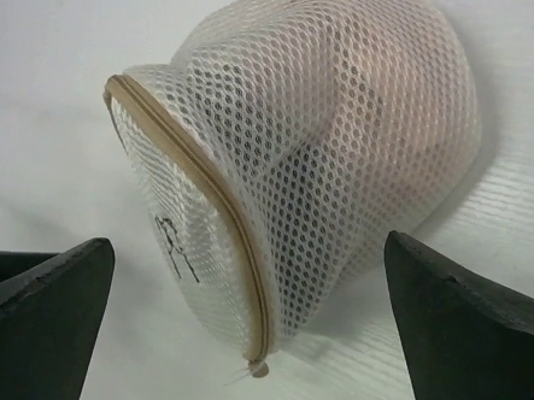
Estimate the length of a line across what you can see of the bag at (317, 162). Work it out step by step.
Real size ≈ 15.9 cm
Edges: (220, 10), (380, 262)
Size in pixels = √((380 - 220)² + (262 - 10)²) = 299 px
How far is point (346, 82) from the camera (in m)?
0.21
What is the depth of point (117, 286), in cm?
39.4
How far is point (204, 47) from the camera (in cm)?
20.4
